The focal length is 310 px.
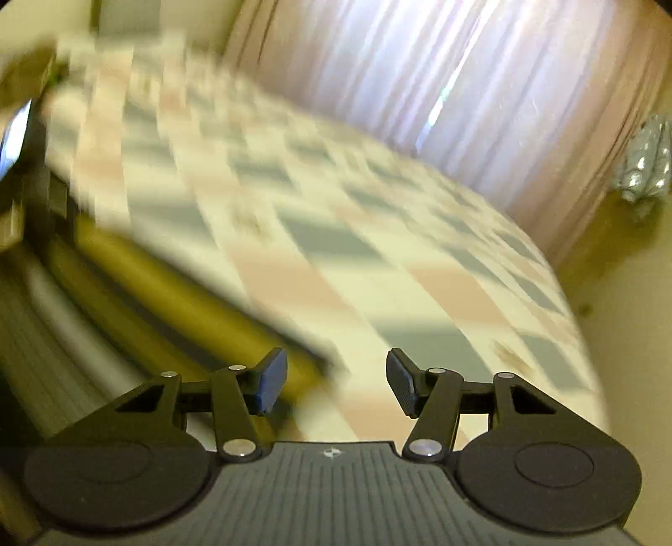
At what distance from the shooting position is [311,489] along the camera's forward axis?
4.6cm

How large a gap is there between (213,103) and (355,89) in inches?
40.91

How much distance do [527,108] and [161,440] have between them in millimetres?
1933

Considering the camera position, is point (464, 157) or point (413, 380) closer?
point (413, 380)

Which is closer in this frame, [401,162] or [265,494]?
[265,494]

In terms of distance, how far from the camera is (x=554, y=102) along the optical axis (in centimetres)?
117.6

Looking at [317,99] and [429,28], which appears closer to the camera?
[429,28]

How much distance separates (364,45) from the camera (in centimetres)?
142.4

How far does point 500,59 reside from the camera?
1.188m

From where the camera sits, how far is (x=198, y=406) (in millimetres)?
81

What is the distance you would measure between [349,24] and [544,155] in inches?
53.58

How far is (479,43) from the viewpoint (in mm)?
1189

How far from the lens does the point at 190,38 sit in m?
1.332

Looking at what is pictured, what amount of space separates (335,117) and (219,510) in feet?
6.514

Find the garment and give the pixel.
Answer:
(138, 285)

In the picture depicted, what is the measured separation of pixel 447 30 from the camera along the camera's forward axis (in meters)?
1.216

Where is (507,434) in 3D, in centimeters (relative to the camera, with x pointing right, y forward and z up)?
(3.9, 5.6, -3.4)

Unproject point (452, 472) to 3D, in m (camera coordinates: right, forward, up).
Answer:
(0.023, 0.050, -0.037)
